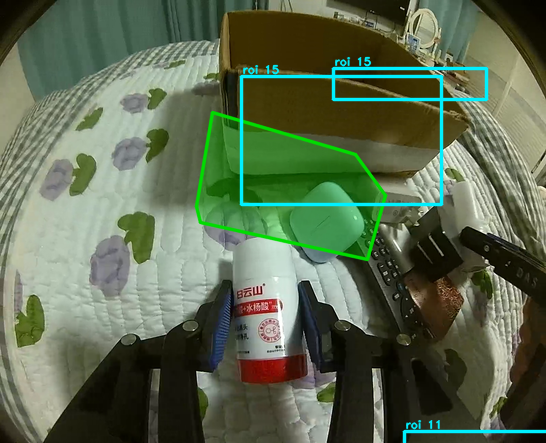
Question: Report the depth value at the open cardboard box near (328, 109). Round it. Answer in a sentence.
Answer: The camera is separated from the open cardboard box near (328, 109) by 0.10 m.

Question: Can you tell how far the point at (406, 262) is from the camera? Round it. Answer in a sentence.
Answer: The range from the camera to the point at (406, 262) is 0.15 m.

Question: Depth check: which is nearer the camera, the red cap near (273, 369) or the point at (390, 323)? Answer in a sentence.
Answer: Looking at the red cap near (273, 369) and the point at (390, 323), the camera sits closer to the red cap near (273, 369).

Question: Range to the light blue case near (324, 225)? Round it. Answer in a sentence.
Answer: Along the camera's viewing axis, the light blue case near (324, 225) is 0.13 m out.

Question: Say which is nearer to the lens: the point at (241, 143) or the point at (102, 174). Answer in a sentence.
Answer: In the comparison between the point at (241, 143) and the point at (102, 174), the closer to the camera is the point at (241, 143).

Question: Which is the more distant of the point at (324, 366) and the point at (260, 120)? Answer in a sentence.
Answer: Ranking the point at (324, 366) and the point at (260, 120) by depth, the farther comes out as the point at (260, 120).

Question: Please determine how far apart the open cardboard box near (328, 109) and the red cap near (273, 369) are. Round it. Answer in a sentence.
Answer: Measured in 3D, the distance from the open cardboard box near (328, 109) to the red cap near (273, 369) is 0.13 m.

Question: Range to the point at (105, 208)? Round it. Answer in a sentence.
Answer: The point at (105, 208) appears at a camera distance of 0.14 m.

